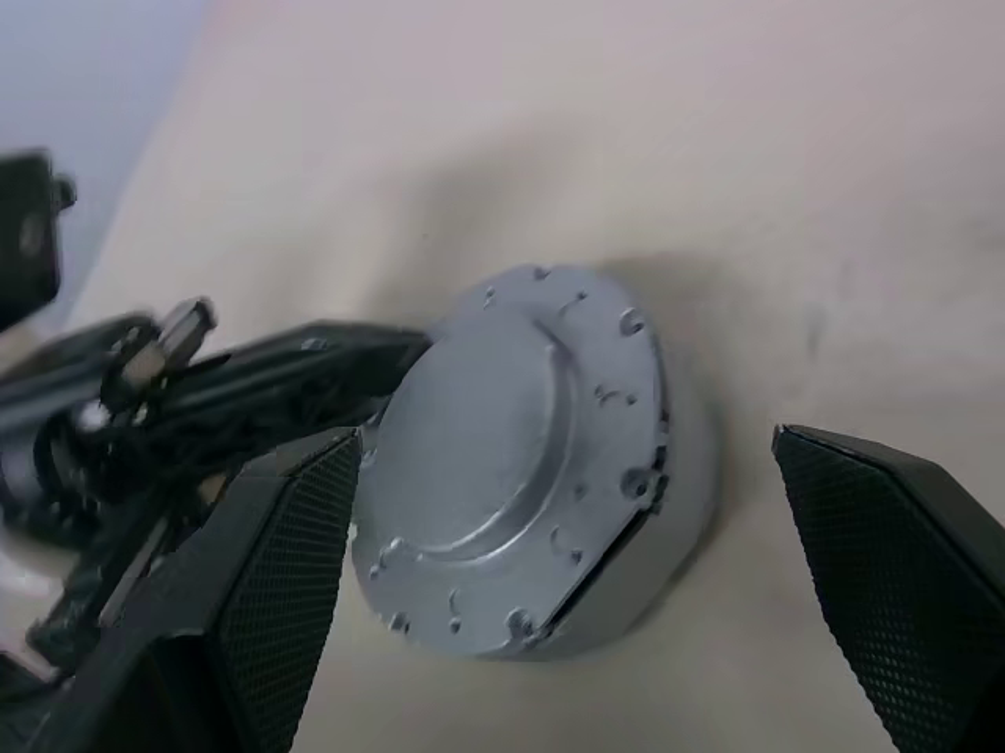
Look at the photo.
Q1. Tell me how far into the scene the motor housing sits, measured from the camera. [mm] Return JSON.
A1. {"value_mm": 122}

Q2. what's the real distance the lid to the motor housing
[mm] Return JSON.
A2. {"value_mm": 45}

Q3. I'd like to know the width of the lid. [mm] Return JSON.
A3. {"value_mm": 75}

Q4. Do you know how wide the motor housing is? [mm] Return JSON.
A4. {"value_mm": 76}

